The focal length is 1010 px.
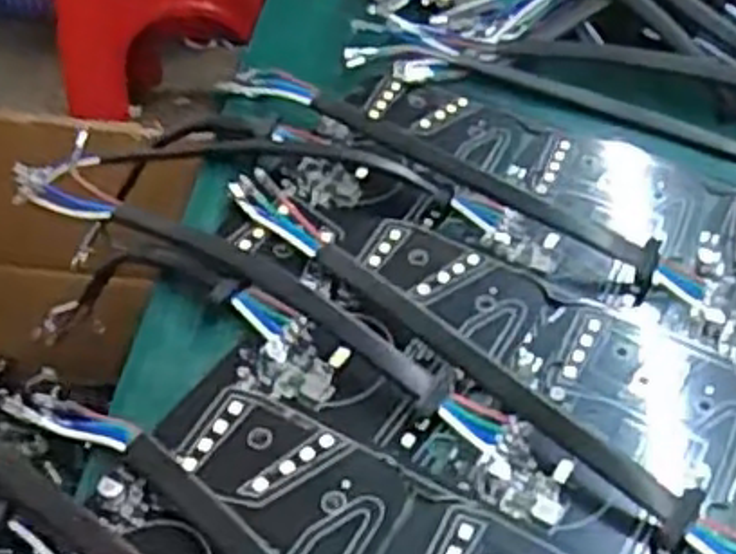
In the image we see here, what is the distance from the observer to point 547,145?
41.5cm

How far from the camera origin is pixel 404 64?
0.45 meters

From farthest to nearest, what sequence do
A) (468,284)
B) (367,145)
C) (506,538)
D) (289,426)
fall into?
(367,145) > (468,284) > (289,426) > (506,538)

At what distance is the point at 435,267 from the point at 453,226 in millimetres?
27

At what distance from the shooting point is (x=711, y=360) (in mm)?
331

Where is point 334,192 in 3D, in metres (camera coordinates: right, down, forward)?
(-0.012, -0.033, 0.390)

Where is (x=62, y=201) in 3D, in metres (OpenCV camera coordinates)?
(-0.114, -0.029, 0.395)

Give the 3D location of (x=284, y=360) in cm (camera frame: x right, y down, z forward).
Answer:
(-2.6, 2.6, 33.1)

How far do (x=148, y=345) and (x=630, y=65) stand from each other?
0.785 ft

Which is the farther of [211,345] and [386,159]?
[386,159]

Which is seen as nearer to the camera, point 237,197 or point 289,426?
point 289,426

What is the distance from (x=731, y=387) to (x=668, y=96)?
0.16 meters

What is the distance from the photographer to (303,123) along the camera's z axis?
16.28 inches

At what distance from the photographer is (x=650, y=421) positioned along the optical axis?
313 mm

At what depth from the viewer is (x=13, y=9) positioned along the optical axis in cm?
165.9

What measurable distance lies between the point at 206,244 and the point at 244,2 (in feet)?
2.72

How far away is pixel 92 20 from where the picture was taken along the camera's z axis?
125.4 centimetres

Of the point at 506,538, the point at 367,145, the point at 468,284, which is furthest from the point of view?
the point at 367,145

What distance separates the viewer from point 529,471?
30.1 centimetres

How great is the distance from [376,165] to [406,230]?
32 mm

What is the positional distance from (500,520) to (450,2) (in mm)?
269

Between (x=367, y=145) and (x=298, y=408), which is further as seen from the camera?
(x=367, y=145)

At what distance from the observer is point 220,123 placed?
0.42 meters
